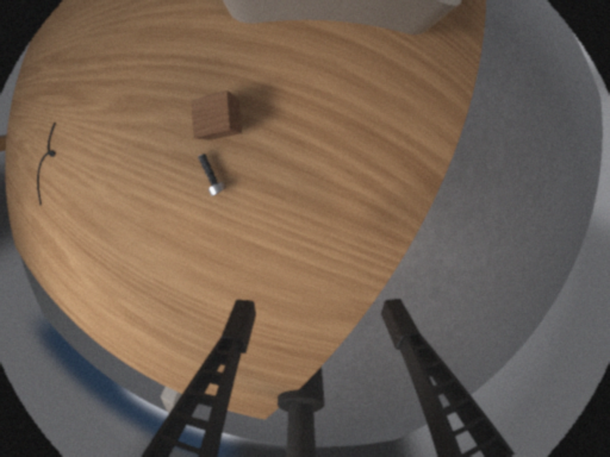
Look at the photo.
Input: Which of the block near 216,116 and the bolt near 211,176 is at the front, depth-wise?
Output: block
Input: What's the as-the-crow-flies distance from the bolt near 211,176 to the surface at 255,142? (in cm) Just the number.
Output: 4.7
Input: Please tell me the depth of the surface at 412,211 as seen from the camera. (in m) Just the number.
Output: 0.181
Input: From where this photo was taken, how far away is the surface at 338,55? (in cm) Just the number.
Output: 13.3
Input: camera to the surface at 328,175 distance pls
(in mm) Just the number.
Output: 170
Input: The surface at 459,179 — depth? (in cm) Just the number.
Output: 82.6
